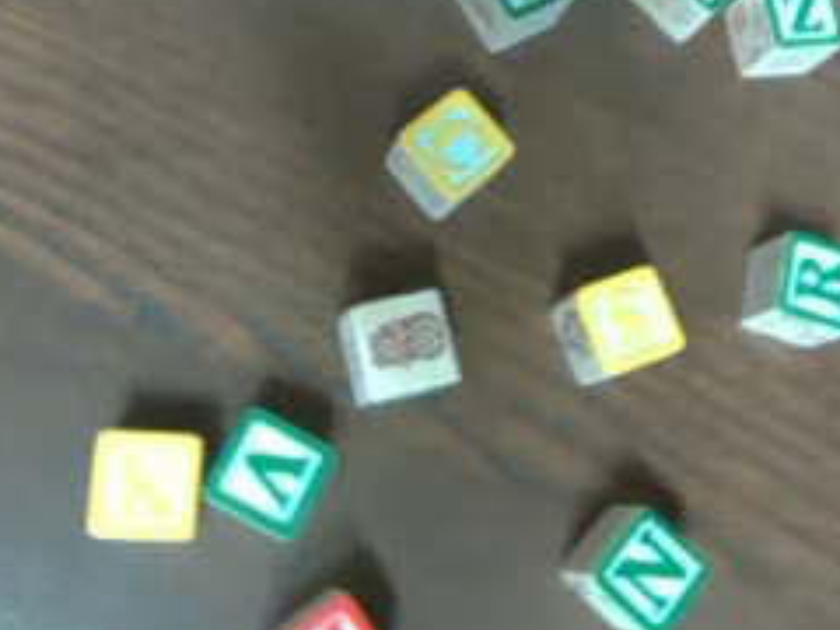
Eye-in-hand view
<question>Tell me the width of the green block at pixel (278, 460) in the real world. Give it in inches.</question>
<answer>1.2 inches</answer>
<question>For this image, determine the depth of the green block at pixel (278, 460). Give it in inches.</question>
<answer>13.5 inches</answer>
